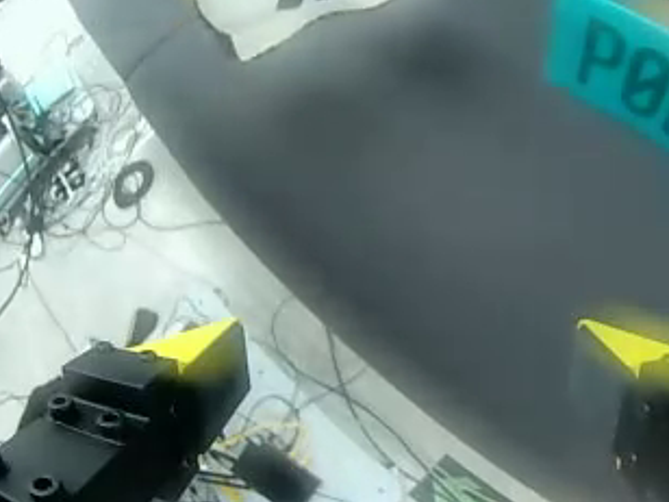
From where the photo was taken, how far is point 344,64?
0.60m

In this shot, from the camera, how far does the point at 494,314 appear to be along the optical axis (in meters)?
0.43

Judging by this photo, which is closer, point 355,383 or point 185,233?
point 355,383

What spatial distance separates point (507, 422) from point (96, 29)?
1062 millimetres

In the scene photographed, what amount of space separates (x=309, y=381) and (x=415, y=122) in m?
0.84

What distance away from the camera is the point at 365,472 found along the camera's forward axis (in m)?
1.02

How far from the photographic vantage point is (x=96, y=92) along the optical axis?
6.587 feet

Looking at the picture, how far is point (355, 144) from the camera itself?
0.54m

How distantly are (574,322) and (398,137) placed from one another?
292mm

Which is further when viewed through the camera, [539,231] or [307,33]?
[307,33]

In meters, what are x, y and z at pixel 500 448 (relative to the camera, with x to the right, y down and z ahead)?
(0.144, 0.192, 0.383)

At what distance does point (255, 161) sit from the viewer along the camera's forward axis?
1.887 ft

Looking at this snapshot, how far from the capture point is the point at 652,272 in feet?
1.27

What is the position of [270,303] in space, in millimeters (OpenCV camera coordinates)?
(-188, 154, 1331)

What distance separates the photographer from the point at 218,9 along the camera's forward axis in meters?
0.42

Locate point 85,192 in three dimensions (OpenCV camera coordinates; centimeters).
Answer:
(-106.6, -19.4, 174.2)

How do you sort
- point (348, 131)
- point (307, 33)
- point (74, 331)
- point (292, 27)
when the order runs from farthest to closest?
point (74, 331)
point (307, 33)
point (348, 131)
point (292, 27)

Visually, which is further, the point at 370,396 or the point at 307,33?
the point at 370,396

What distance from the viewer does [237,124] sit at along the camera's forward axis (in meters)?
0.61

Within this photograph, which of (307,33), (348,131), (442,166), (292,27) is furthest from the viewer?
(307,33)

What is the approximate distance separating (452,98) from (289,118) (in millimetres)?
213

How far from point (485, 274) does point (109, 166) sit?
1.75 meters

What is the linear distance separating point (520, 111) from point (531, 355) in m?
0.29
